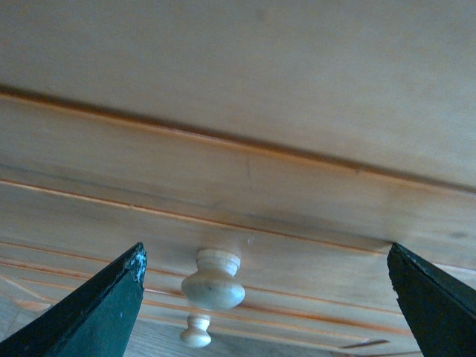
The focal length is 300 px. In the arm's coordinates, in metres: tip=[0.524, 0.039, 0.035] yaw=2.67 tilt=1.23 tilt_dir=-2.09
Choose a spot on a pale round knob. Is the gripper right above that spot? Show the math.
Pale round knob: pixel (213, 279)
Where the gripper would land: (261, 248)
Offset right in the picture ≈ -0.015 m
Offset up in the picture ≈ -0.005 m
Picture right, in the arm's axes = (cos(yaw), sin(yaw)) = (cos(2.67), sin(2.67)) = (-0.891, 0.454)
Picture up, in the arm's axes = (-sin(yaw), cos(yaw)) = (-0.454, -0.891)
Move = offset right × picture right + offset up × picture up = -0.015 × (-0.891, 0.454) + (-0.005) × (-0.454, -0.891) = (0.016, -0.002) m
New position = tip + move = (0.524, 0.039) + (0.016, -0.002) = (0.540, 0.037) m
Distance to move = √(0.016² + (-0.002)²) = 0.016 m
Lined up (within 0.02 m)? 0.016 < 0.02, so yes
